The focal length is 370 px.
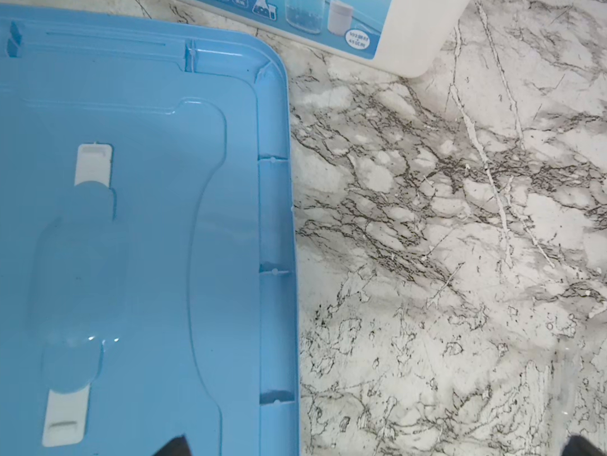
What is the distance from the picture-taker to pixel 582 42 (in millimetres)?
345

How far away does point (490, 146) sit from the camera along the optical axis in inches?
11.86

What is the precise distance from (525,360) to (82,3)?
0.405 meters

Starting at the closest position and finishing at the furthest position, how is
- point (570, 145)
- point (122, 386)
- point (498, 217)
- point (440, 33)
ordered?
point (122, 386)
point (440, 33)
point (498, 217)
point (570, 145)

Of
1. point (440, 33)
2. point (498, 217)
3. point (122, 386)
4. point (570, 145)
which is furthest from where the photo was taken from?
point (570, 145)

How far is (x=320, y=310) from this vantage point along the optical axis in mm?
254

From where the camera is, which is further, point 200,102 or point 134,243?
point 200,102

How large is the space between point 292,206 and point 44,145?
0.156 metres

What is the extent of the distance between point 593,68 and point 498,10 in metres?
0.111

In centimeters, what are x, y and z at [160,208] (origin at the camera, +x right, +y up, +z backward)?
(-8.8, 1.1, -26.4)

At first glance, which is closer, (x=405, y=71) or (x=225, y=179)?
(x=225, y=179)

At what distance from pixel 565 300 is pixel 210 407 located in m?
0.267

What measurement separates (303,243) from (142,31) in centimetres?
17.6

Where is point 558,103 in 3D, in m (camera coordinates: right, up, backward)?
(0.240, 0.110, -0.320)

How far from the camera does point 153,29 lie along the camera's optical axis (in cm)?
29.0

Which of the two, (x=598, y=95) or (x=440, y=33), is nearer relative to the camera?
(x=440, y=33)

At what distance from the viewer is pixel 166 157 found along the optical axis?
0.274 metres

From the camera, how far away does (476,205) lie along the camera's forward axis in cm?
28.4

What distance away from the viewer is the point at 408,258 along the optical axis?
26.8 cm

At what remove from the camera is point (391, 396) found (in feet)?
0.783

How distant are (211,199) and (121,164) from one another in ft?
0.194

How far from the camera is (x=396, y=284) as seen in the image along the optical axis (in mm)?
262

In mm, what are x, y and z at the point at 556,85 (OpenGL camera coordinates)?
(242, 128, -326)
